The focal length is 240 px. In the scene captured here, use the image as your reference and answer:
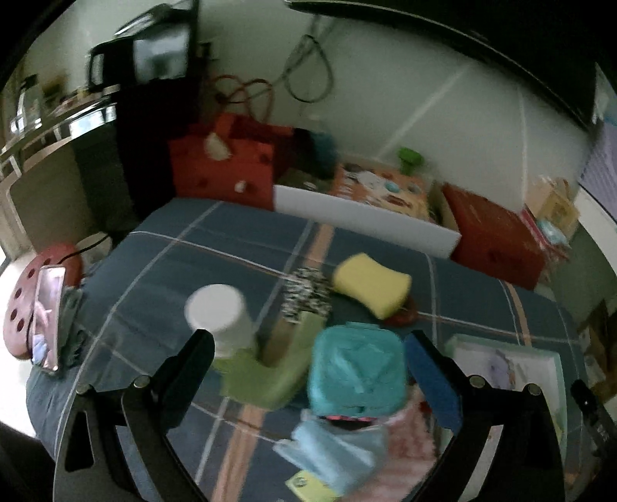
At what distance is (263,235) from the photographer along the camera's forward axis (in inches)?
15.79

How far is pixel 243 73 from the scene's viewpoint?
0.53 m

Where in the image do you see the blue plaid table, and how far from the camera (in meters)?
(193, 251), 0.353 meters

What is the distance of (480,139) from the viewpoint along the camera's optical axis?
499 millimetres

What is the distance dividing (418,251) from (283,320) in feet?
0.96

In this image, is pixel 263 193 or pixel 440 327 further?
pixel 263 193

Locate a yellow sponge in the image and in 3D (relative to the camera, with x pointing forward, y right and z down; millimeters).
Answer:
(372, 284), at (301, 85, 23)

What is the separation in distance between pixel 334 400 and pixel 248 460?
0.12 metres

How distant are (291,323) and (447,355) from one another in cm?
20.9

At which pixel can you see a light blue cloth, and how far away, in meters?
[336, 452], 0.147 meters

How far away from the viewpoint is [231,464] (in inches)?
6.49

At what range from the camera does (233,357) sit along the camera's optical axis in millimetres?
190

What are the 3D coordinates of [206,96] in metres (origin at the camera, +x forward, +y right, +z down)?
(0.574, -0.325, -0.549)

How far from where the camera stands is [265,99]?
0.58 m

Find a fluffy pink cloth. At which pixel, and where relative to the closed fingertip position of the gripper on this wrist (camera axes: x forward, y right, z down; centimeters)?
[405,456], offset (3.9, 10.1, 16.0)

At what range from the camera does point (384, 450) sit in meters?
0.15

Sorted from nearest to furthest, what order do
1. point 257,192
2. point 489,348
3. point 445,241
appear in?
point 489,348 < point 445,241 < point 257,192

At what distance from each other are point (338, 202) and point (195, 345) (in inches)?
16.23

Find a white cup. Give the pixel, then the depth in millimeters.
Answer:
(222, 312), 183 millimeters

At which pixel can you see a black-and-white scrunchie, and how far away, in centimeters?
[307,293], 28.8 centimeters

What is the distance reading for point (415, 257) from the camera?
407 mm

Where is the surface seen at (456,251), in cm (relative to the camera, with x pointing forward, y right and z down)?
(49.9, 36.4, -3.5)

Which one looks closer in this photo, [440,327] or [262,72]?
[440,327]
